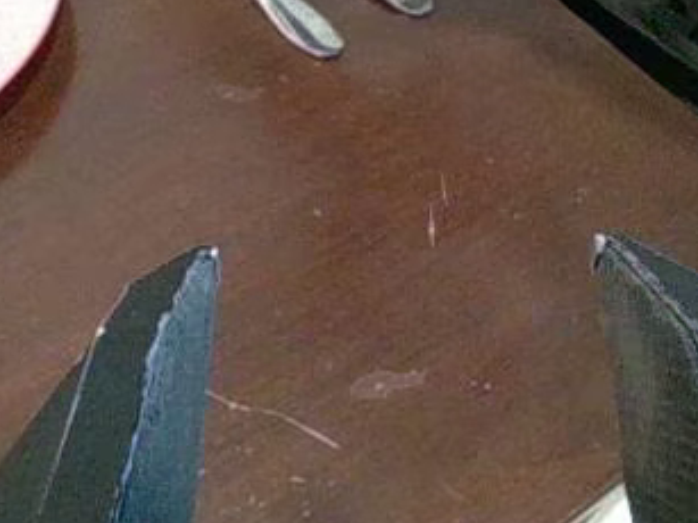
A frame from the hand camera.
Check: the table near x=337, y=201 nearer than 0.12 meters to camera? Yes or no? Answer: no
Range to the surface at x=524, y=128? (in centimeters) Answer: approximately 31.9 centimeters
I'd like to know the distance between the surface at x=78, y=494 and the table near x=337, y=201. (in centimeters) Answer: approximately 22.5 centimeters
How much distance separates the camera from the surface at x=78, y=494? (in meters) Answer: approximately 0.072 meters
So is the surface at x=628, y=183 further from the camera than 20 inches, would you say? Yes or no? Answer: no
